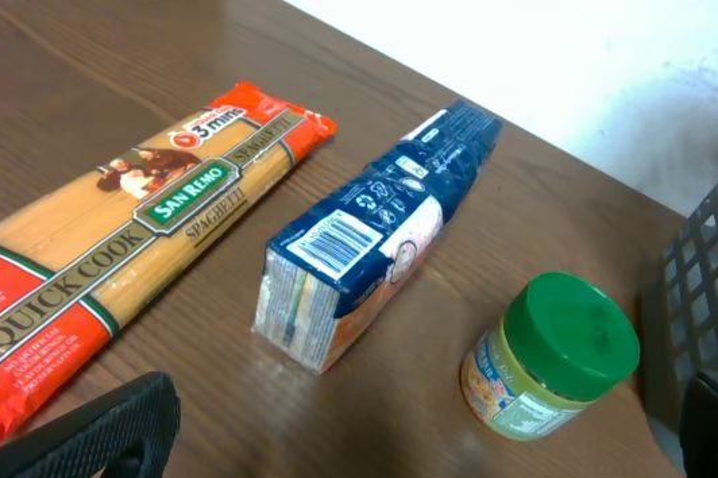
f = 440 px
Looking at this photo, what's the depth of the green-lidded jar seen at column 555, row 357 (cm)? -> 21.1 cm.
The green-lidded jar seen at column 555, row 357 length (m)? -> 0.101 m.
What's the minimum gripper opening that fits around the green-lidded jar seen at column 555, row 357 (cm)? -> 6.1 cm.
